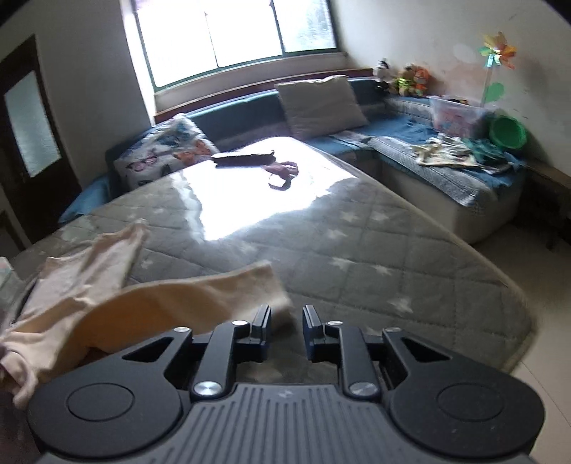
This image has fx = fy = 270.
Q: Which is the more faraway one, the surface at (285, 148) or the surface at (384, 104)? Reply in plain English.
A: The surface at (384, 104) is more distant.
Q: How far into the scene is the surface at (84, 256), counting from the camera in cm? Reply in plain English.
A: Looks like 37 centimeters.
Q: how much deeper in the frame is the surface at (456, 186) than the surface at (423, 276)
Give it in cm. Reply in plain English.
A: 73 centimeters farther.
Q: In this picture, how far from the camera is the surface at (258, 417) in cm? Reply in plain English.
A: 5 centimeters from the camera.
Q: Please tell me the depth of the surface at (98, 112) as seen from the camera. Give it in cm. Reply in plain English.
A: Roughly 143 centimeters from the viewpoint.
